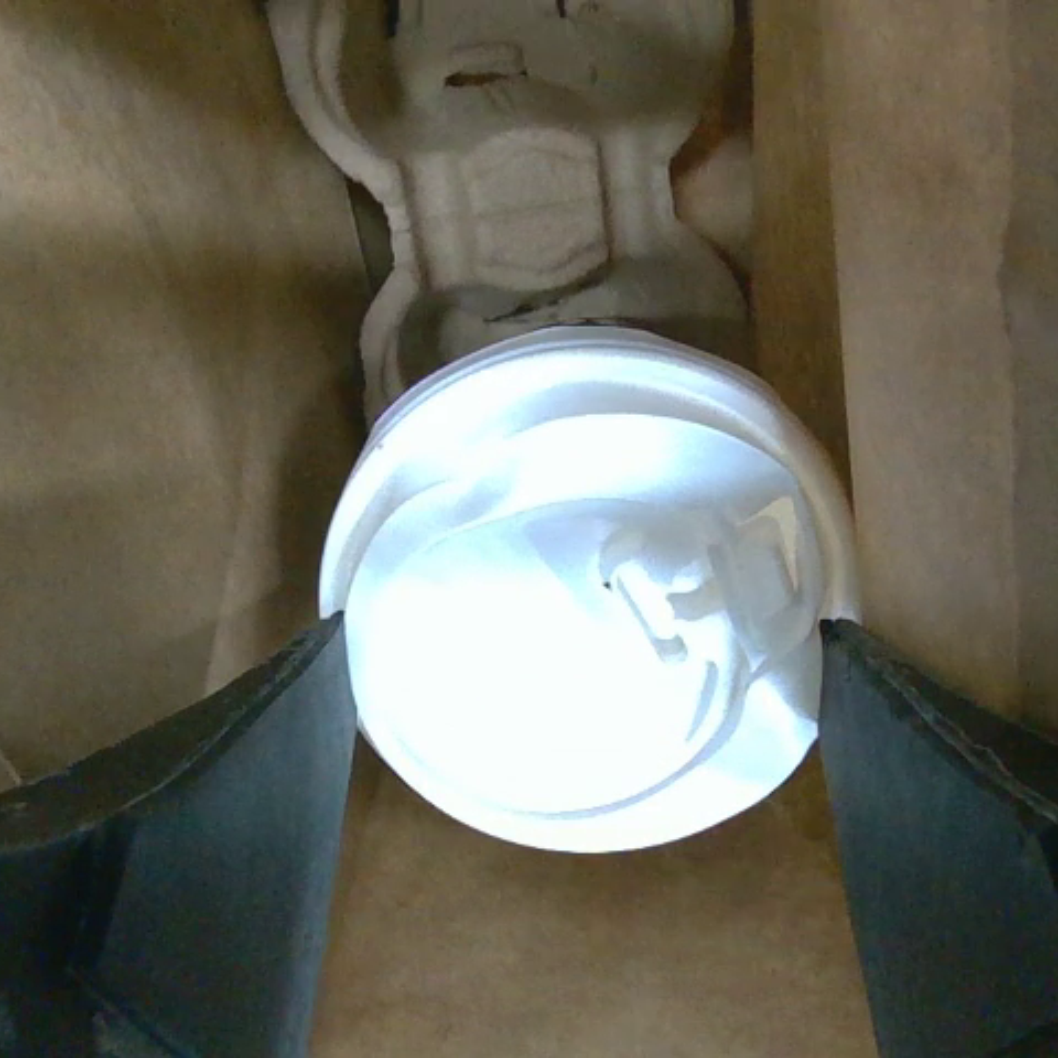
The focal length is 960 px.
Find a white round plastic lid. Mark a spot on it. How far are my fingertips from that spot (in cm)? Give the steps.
Where the fingertips would meet: at (589, 639), depth ≈ 15.0 cm
White round plastic lid: at (587, 571), depth ≈ 14.0 cm
Ahead = object depth - fingertip depth = 14.0 - 15.0 = -1.0 cm
Right of the fingertips ≈ 0.0 cm
Down from the fingertips ≈ -1.1 cm
Distance = sqrt(ahead^2 + right^2 + down^2) = sqrt((-1.0)^2 + 0.0^2 + (-1.1)^2) = 1.5 cm
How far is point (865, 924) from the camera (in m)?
0.119
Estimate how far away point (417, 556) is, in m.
0.137
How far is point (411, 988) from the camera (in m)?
0.170
